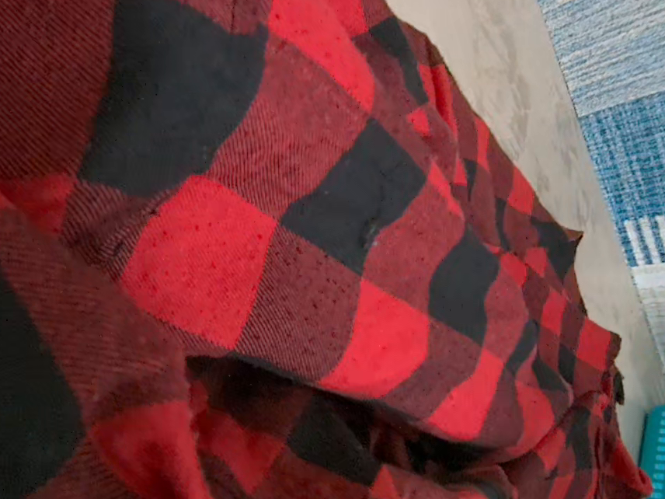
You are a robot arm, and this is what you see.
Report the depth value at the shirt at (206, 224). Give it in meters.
0.131 m.
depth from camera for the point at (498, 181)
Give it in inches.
15.2 in.
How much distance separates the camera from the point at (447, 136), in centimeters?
28.7 cm.
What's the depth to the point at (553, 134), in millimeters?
528 mm.
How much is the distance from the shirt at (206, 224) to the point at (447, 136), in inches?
7.2 in.
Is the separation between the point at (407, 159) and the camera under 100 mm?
No.
